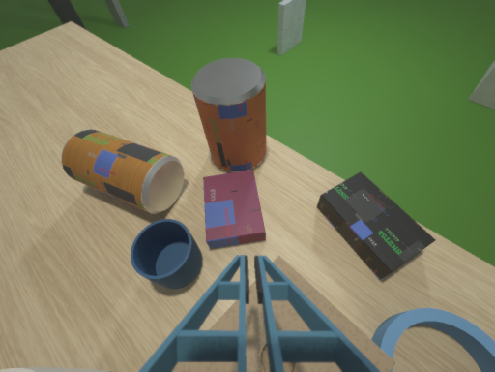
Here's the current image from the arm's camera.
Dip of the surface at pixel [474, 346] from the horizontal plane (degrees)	90
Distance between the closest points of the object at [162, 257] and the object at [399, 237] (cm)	13
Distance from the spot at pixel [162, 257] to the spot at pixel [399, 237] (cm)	23
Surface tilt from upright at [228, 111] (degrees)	0
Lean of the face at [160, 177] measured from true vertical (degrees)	0
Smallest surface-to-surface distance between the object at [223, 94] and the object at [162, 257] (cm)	10
